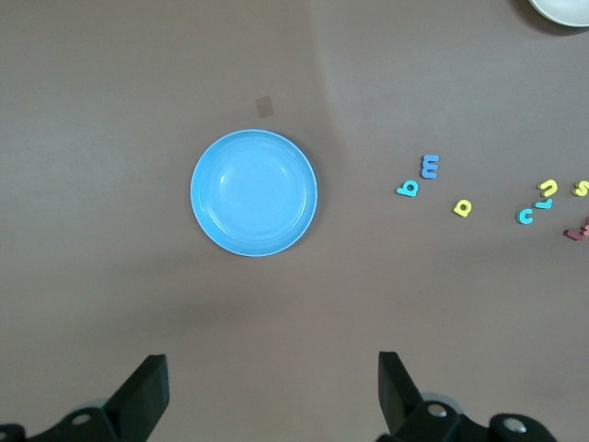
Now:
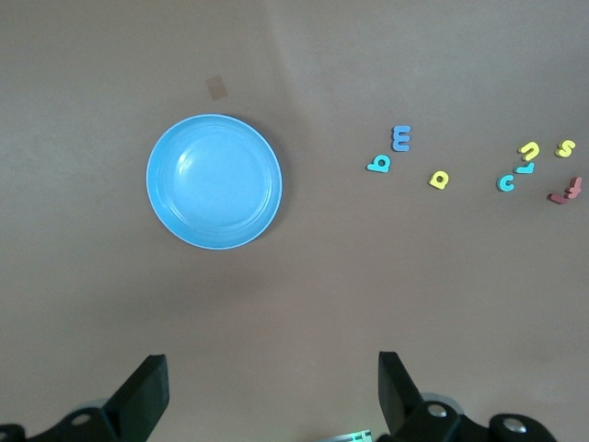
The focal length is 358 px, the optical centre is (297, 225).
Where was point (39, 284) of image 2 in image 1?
[73, 276]
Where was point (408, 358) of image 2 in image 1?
[422, 381]
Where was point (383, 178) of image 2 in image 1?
[410, 202]
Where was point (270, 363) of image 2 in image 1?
[286, 374]
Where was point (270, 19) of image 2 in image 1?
[319, 51]
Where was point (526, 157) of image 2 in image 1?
[545, 194]
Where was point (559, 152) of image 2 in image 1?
[575, 191]
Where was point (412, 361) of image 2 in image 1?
[426, 384]
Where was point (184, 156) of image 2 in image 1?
[227, 166]
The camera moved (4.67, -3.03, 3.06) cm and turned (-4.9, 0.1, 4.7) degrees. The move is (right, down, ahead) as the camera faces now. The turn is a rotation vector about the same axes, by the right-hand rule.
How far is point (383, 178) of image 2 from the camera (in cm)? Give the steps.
Same point in image 1: (410, 202)
Lens distortion: small
Without the rotation = (410, 202) rotated by (4.9, -0.1, -4.7) degrees = (407, 162)
Parallax in x = 407 - 383 = 24 px
Pixels from centre = 407 - 297 = 110 px
Depth = (focal length * move right - pixels from centre * move ahead) / parallax = (358 * 4.67 - 110 * 3.06) / 24 = (1671.86 - 336.6) / 24 = 1335.26 / 24 = 55.6 cm
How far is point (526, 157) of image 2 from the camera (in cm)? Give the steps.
Same point in image 1: (545, 194)
Lens distortion: small
Without the rotation = (545, 194) rotated by (4.9, -0.1, -4.7) degrees = (543, 142)
Parallax in x = 543 - 526 = 17 px
Pixels from centre = 543 - 297 = 246 px
Depth = (focal length * move right - pixels from centre * move ahead) / parallax = (358 * 4.67 - 246 * 3.06) / 17 = (1671.86 - 752.76) / 17 = 919.1 / 17 = 54.1 cm
